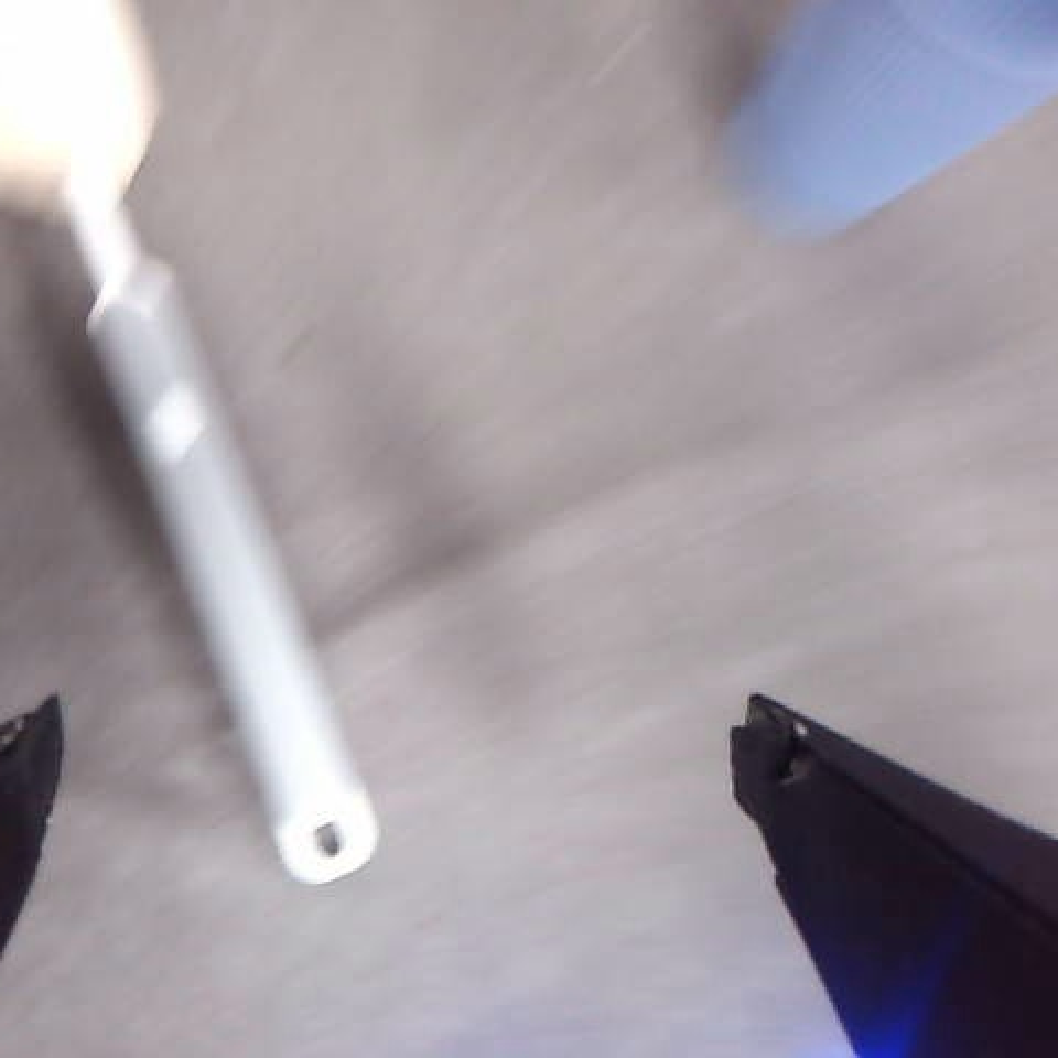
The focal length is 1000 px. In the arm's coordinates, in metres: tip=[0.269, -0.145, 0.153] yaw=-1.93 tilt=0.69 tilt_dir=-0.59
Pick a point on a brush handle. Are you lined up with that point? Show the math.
Brush handle: pixel (223, 598)
Going straight down, the gripper lands at: (306, 816)
Gap right in the picture ≈ -0.023 m
Gap up in the picture ≈ 0.056 m
Picture right, in the arm's axes = (cos(yaw), sin(yaw)) = (cos(-1.93), sin(-1.93)) = (-0.352, -0.936)
Picture up, in the arm's axes = (-sin(yaw), cos(yaw)) = (0.936, -0.352)
Move = gap right · picture right + gap up · picture up = -0.023 · (-0.352, -0.936) + 0.056 · (0.936, -0.352) = (0.061, 0.002) m
Goal = tip + move = (0.269, -0.145) + (0.061, 0.002) = (0.330, -0.143) m
Length of the move = √(0.061² + 0.002²) = 0.061 m
Lined up (within 0.02 m)? 0.061 ≥ 0.02, so no
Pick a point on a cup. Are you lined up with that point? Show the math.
Cup: pixel (884, 113)
Going straight down, the gripper lands at: (306, 816)
Gap right in the picture ≈ 0.147 m
Gap up in the picture ≈ 0.183 m
Picture right, in the arm's axes = (cos(yaw), sin(yaw)) = (cos(-1.93), sin(-1.93)) = (-0.352, -0.936)
Picture up, in the arm's axes = (-sin(yaw), cos(yaw)) = (0.936, -0.352)
Move = gap right · picture right + gap up · picture up = 0.147 · (-0.352, -0.936) + 0.183 · (0.936, -0.352) = (0.120, -0.202) m
Goal = tip + move = (0.269, -0.145) + (0.120, -0.202) = (0.389, -0.347) m
Length of the move = √(0.120² + (-0.202)²) = 0.235 m
Lined up (within 0.02 m)? 0.235 ≥ 0.02, so no
